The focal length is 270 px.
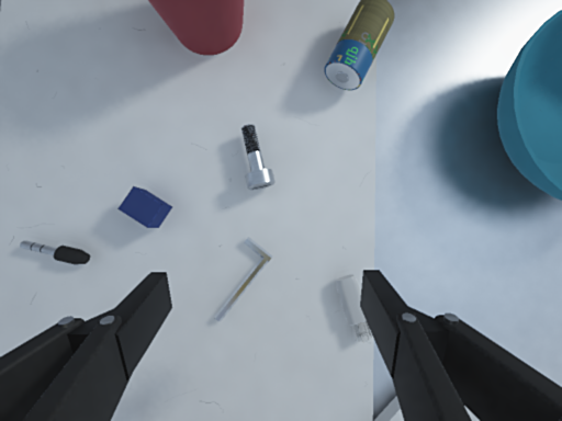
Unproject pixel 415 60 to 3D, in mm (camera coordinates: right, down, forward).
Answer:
(121, -135, 241)

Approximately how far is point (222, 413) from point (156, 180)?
197mm

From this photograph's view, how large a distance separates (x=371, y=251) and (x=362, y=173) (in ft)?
0.219

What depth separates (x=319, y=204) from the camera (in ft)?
0.747

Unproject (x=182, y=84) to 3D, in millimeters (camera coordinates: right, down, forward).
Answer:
(-84, -108, 230)

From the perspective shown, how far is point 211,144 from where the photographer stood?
0.228 metres

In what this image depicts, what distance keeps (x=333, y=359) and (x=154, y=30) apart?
1.043 ft

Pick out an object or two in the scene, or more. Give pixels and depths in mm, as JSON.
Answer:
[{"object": "battery", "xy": [359, 44], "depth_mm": 203}, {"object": "bolt", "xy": [256, 161], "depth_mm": 210}, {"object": "block", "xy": [145, 207], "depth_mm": 201}, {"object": "hex key", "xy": [247, 280], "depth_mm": 216}, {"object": "plug", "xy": [351, 306], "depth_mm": 212}]

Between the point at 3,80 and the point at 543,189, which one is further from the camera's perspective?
the point at 3,80

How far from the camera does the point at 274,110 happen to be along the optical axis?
231 mm

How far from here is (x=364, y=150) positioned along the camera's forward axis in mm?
232

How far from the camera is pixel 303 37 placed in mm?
236

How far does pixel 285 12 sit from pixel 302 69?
2.12 inches

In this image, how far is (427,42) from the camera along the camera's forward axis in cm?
24.2

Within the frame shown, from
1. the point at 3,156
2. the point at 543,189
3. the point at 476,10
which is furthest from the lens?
the point at 476,10

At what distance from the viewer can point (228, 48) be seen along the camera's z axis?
232mm

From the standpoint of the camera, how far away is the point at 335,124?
0.762 ft
